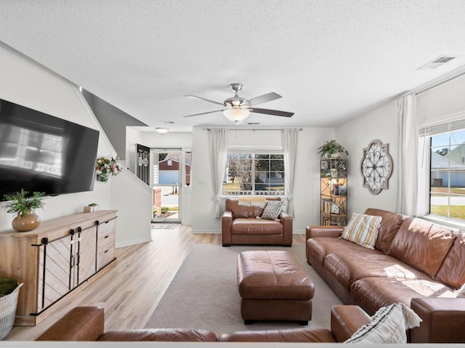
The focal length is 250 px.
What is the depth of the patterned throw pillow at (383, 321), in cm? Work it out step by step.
Edge pixels: (343, 342), (421, 319)
Real size: about 34.0 cm
Apparent size = sqrt((421 - 343)^2 + (342 - 319)^2) = 81 px
Distance = focal length * real size / apparent size = 250 * 34.0 / 81 = 104.9 cm
